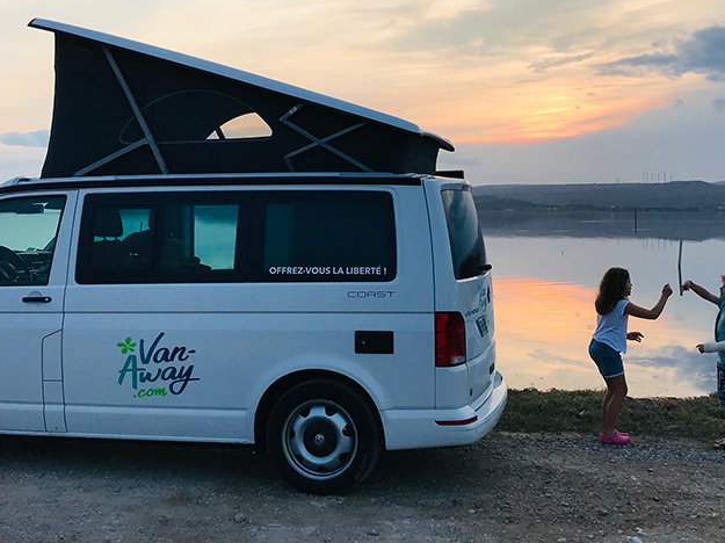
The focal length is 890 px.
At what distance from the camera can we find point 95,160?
22.5 feet

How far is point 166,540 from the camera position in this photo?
545 cm

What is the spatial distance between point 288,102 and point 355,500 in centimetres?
284

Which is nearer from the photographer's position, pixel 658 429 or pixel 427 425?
pixel 427 425

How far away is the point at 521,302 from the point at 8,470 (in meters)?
21.2

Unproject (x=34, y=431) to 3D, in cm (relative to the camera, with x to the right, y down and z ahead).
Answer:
(-238, 115, 659)

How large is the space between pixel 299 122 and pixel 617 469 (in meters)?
3.64

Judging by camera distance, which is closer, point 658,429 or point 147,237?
point 147,237

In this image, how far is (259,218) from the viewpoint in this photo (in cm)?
622

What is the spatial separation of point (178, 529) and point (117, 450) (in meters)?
2.05

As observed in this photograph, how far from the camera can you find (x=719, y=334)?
7.64m

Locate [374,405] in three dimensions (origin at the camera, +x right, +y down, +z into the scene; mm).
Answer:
(79, 898, 6056)

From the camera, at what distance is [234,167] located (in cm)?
657

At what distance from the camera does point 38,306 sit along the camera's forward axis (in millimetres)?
6542

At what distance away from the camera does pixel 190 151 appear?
262 inches

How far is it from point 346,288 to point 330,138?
1.13 metres

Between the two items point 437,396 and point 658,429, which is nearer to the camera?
point 437,396

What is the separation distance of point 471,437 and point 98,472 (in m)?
2.88

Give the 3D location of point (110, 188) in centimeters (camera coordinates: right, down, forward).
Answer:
(-184, -61, 653)

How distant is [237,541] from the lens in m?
5.42

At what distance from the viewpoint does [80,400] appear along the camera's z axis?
6455 millimetres
